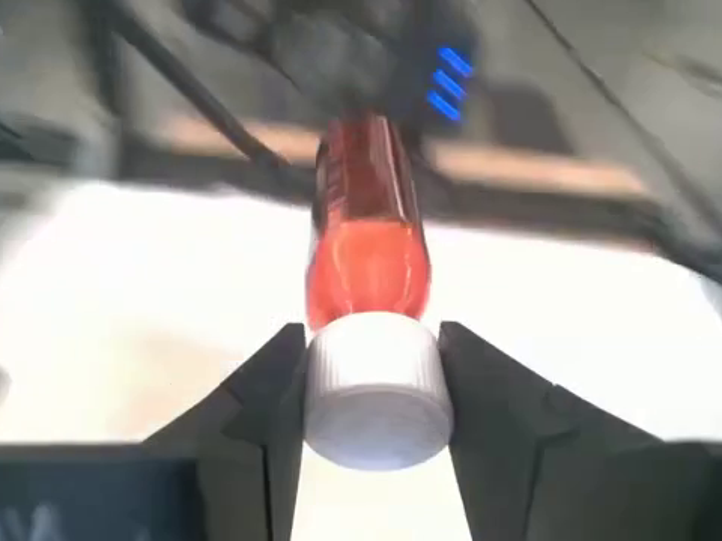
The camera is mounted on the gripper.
[INFO] range to pixel [355, 287]: 10.1 cm.
[INFO] camera-to-pixel [269, 365] distance: 8.3 cm.
[INFO] pixel [375, 368] or pixel [56, 459] nearer camera: Pixel [56, 459].
[INFO] pixel [354, 278] z distance from camera: 10.2 cm.
[INFO] true distance pixel [355, 287] to pixel [354, 278]: 0.2 cm.
[INFO] greater camera distance (pixel [402, 400], pixel [375, 223]): Pixel [375, 223].
[INFO] Euclidean distance pixel [56, 459] to pixel [375, 223]: 8.6 cm.
